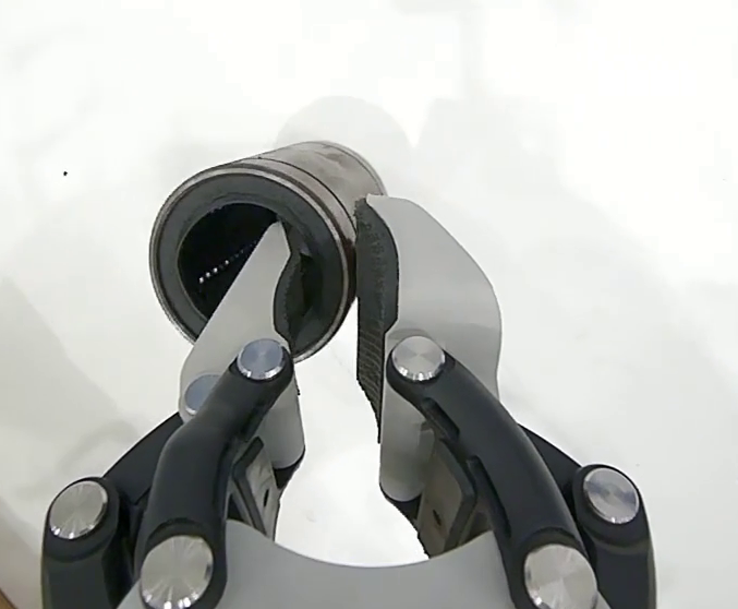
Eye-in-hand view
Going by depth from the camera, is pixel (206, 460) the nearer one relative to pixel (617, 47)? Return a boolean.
True

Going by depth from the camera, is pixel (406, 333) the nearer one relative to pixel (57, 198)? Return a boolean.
True

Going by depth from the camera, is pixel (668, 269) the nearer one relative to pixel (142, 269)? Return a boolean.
True

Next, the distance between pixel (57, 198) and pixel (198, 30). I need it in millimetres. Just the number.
90

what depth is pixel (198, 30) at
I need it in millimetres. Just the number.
174

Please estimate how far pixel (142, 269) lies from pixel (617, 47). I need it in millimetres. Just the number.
192

